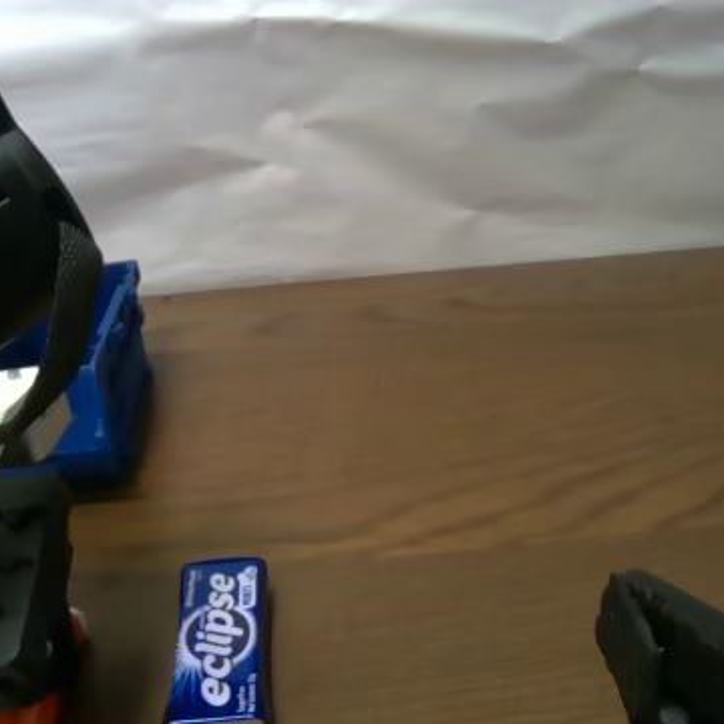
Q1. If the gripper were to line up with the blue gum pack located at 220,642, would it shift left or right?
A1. left

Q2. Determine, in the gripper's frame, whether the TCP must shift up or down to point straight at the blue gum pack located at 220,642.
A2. down

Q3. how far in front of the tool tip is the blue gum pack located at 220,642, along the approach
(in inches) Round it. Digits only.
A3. 4

